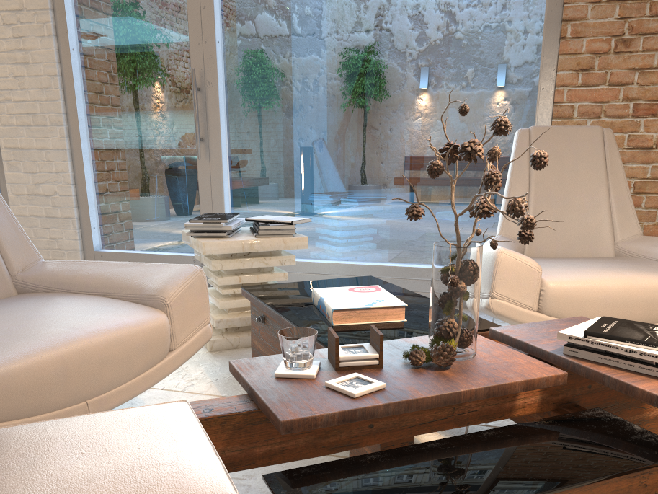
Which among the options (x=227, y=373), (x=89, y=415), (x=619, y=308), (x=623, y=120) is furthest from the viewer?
(x=623, y=120)

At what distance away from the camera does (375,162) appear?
380 centimetres

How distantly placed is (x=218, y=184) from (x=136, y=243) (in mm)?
783

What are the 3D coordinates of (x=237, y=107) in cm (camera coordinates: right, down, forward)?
(-55, -82, 400)

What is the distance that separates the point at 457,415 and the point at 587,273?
45.3 inches

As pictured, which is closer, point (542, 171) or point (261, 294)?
point (261, 294)

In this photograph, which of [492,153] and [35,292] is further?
[35,292]

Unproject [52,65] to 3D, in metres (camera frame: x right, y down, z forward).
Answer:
(-1.74, -1.11, 4.23)

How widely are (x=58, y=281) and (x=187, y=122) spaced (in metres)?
2.20

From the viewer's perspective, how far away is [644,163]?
3.29 meters

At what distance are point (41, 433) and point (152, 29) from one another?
3.51 meters

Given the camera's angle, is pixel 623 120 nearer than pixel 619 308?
No

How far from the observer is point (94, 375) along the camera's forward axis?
1.63 meters

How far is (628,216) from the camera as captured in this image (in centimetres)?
295

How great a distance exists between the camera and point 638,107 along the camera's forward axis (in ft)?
10.7

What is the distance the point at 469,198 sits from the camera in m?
3.66

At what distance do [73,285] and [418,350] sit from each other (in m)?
1.22

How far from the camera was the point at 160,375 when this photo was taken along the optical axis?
1.84 m

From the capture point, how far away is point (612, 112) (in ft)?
10.8

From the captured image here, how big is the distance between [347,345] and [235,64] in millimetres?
2842

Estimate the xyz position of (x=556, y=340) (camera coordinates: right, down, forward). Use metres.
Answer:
(0.62, 0.25, 1.68)

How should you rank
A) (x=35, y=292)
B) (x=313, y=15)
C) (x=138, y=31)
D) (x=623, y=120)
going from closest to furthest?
1. (x=35, y=292)
2. (x=623, y=120)
3. (x=313, y=15)
4. (x=138, y=31)

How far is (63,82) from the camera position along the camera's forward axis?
4.27 meters
